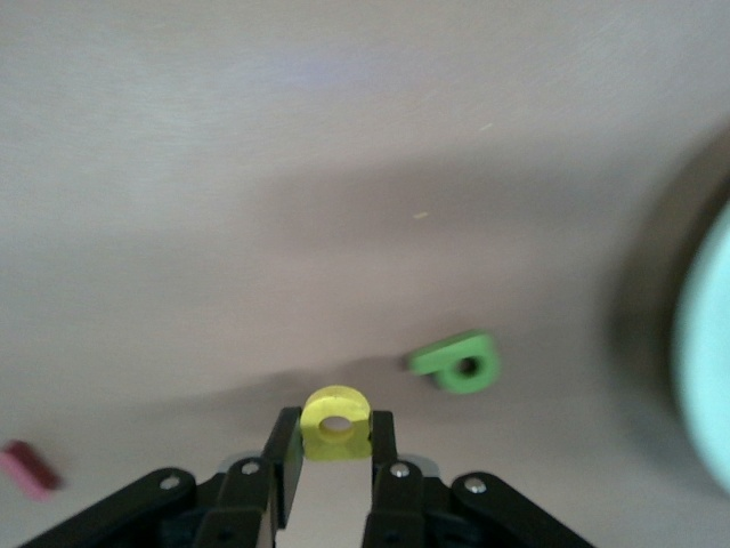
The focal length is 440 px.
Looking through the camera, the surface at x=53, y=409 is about 187 mm away.
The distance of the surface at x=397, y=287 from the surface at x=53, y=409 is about 156 mm.
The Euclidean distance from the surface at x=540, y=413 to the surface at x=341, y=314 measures 100 mm.
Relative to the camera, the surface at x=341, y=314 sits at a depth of 180 mm.
